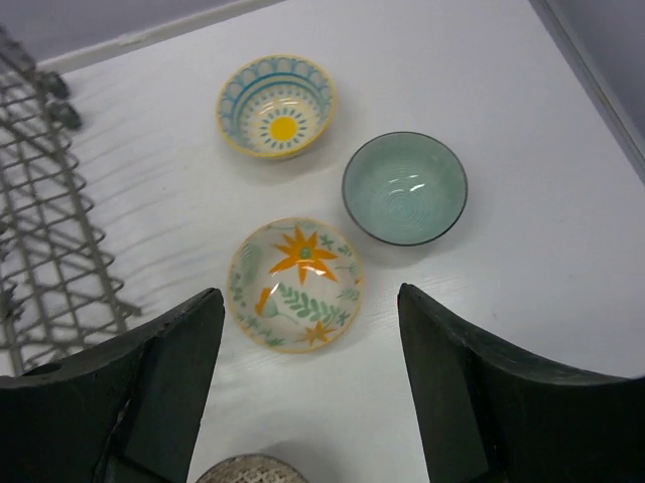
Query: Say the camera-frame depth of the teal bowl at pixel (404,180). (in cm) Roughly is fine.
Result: Around 39 centimeters
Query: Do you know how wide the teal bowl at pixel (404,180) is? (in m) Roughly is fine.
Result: Around 0.11 meters
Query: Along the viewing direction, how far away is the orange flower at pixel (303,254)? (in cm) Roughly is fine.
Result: Around 39 centimeters
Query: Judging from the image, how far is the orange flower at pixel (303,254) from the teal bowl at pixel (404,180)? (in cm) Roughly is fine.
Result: Around 12 centimeters
